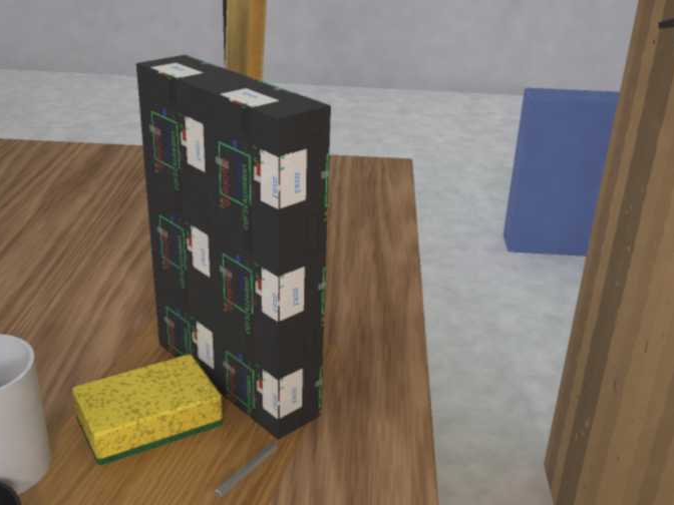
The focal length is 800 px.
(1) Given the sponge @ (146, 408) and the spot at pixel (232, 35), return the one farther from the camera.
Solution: the spot at pixel (232, 35)
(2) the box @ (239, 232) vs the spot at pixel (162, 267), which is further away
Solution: the spot at pixel (162, 267)
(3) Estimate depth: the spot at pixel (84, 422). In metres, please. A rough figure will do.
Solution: 0.67 m
